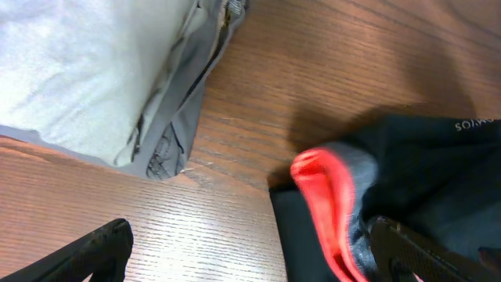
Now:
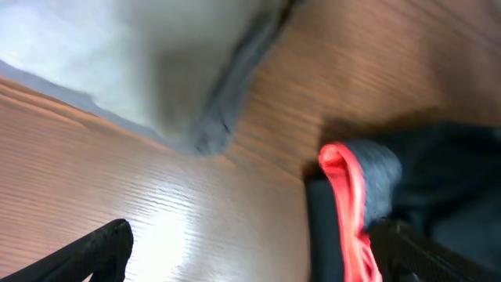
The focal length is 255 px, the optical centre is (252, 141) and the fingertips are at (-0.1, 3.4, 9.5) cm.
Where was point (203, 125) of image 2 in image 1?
[153, 147]
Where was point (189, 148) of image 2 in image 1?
[142, 171]
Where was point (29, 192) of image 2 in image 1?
out of view
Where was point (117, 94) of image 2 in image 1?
[57, 127]
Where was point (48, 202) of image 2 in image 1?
[13, 237]
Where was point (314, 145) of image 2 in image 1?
[276, 156]
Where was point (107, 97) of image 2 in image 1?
[50, 132]
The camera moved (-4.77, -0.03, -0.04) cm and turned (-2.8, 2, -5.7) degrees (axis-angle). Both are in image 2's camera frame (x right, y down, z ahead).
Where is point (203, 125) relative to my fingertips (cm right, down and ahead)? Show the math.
Match in image 1: (153, 147)
Lens distortion: small
Corrected for the turn = (153, 147) rotated by (2.8, -2, 5.7) degrees = (143, 124)
Shift in x = 143 − 203 = -60 px
Pixels from centre = 143 − 252 = -109 px
Depth = (focal length × move right − pixels from centre × move ahead) / shift = (255 × (-4.77) − (-109) × (-0.04)) / (-60) = (-1216.35 − 4.36) / (-60) = -1220.71 / (-60) = 20.3 cm
Right of the camera = (x − centre x) × depth / focal length = (203 − 252) × 20.3 / 255 = -3.9 cm
Down from the camera = (y − centre y) × depth / focal length = (125 − 141) × 20.3 / 255 = -1.3 cm
From the fingertips = (right, down, depth) − fingertips = (-3.9, -1.3, 20.3) − (-0.1, 3.4, 9.5) = (-3.8, -4.7, 10.8) cm
Would the fingertips close on that exact spot? no
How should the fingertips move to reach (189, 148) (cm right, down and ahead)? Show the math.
Match in image 1: (142, 171)
Lens distortion: small
Corrected for the turn = (142, 171) rotated by (2.8, -2, 5.7) degrees = (130, 147)
Shift in x = 130 − 189 = -59 px
Pixels from centre = 130 − 252 = -122 px
Depth = (focal length × move right − pixels from centre × move ahead) / shift = (255 × (-4.77) − (-122) × (-0.04)) / (-59) = (-1216.35 − 4.88) / (-59) = -1221.23 / (-59) = 20.7 cm
Right of the camera = (x − centre x) × depth / focal length = (189 − 252) × 20.7 / 255 = -5.1 cm
Down from the camera = (y − centre y) × depth / focal length = (148 − 141) × 20.7 / 255 = 0.6 cm
From the fingertips = (right, down, depth) − fingertips = (-5.1, 0.6, 20.7) − (-0.1, 3.4, 9.5) = (-5.0, -2.8, 11.2) cm
Would the fingertips close on that exact spot? no
